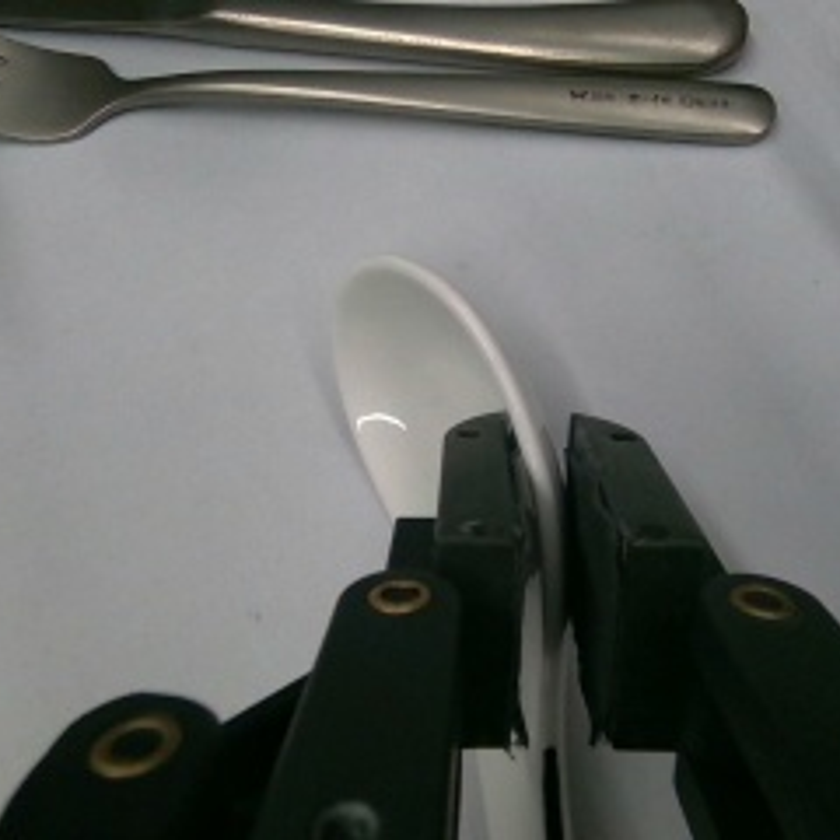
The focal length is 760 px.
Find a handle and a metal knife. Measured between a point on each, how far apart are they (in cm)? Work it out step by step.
Handle: at (656, 110), depth ~ 14.0 cm
Metal knife: at (628, 36), depth ~ 14.6 cm
Offset across the image ~ 1.7 cm
Depth offset = 14.6 - 14.0 = 0.6 cm
Straight-line distance = sqrt(offset across the image**2 + depth offset**2) = sqrt(1.7**2 + 0.6**2) = 1.8 cm
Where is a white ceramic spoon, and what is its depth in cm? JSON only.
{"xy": [428, 397], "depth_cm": 11.0}
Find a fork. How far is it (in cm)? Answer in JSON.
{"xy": [22, 92], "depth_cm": 15.6}
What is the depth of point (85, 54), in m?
0.161
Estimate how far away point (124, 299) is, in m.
0.139
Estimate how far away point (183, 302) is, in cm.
13.8
